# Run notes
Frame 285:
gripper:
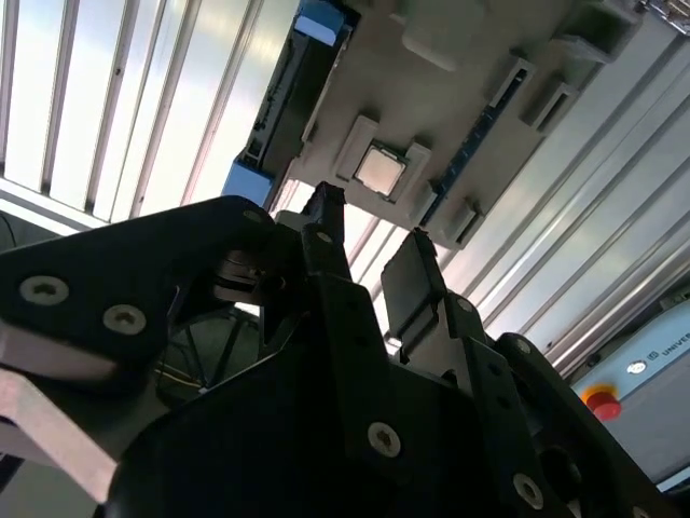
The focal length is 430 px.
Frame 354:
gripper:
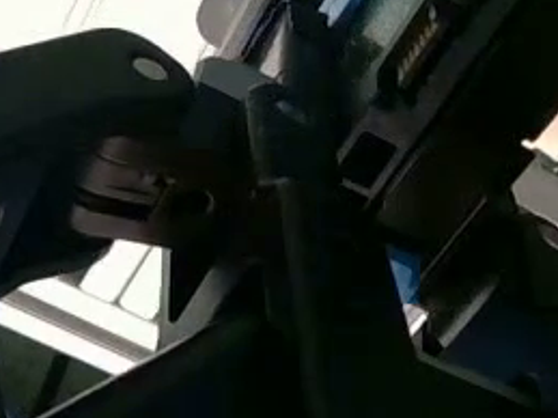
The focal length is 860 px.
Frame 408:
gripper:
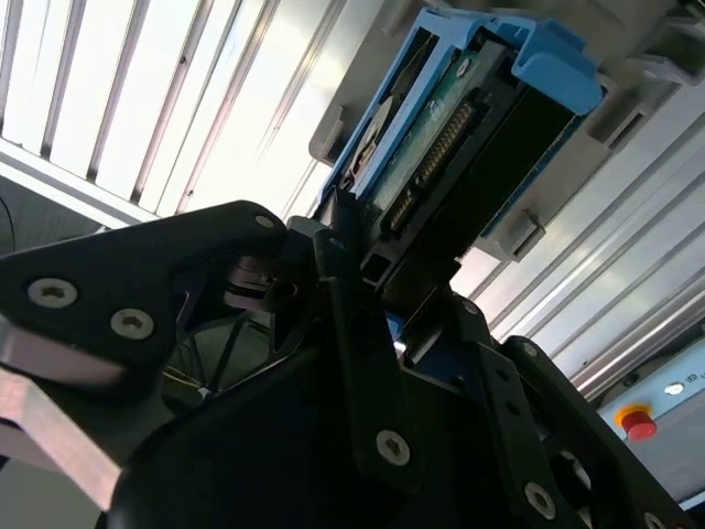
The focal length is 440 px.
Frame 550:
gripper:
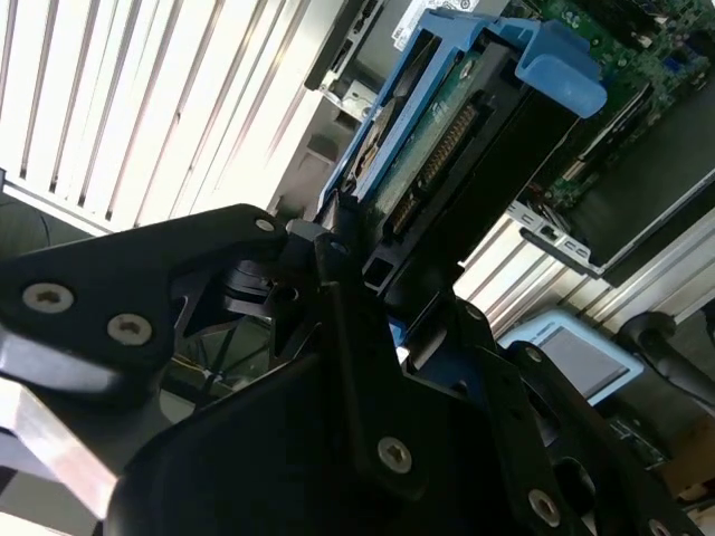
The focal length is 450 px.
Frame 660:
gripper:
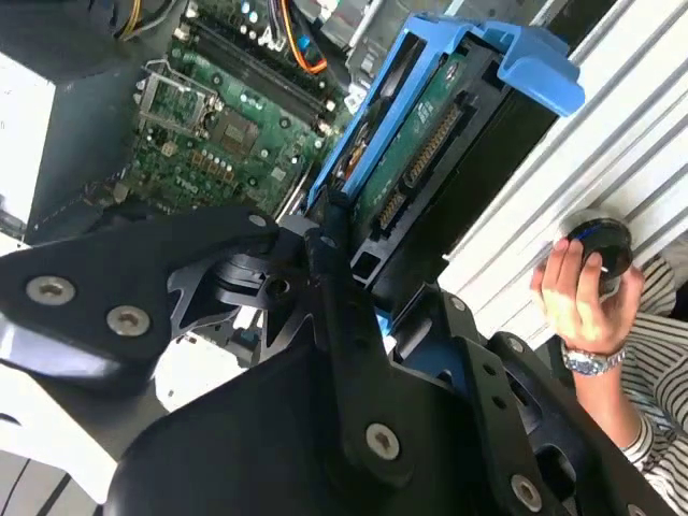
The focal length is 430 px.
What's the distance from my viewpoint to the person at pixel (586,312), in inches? About 17.6 in from the camera.
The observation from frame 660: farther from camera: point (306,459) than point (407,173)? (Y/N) N
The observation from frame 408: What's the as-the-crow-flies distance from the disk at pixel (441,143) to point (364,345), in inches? Just about 2.3 in.
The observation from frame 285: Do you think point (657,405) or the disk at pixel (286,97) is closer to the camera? The disk at pixel (286,97), by the look of it.
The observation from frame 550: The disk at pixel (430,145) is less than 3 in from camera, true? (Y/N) N
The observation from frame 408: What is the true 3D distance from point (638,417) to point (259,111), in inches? Approximately 18.2 in.
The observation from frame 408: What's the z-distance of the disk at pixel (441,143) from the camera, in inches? The disk at pixel (441,143) sits about 4.4 in away.
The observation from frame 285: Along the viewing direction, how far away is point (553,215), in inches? Maybe 14.9 in.
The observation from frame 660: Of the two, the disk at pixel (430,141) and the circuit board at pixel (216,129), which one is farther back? The circuit board.
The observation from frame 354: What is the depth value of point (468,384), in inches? Depth: 3.6 in.
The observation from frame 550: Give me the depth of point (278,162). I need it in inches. Around 22.6 in.
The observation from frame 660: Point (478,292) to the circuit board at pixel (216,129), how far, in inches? roughly 14.2 in
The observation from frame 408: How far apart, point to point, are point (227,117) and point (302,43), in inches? It comes to 3.3 in.
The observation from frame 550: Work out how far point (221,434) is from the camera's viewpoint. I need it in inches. It's about 2.4 in away.
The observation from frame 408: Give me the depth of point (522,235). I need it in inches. 14.2 in or so.
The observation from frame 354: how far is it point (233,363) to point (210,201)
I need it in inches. I'd say 1.3 in.
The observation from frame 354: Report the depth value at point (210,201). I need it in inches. Estimated at 4.4 in.
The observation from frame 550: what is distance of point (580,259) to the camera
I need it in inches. I'd say 16.8 in.
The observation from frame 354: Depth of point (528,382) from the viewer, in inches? Depth: 3.9 in.
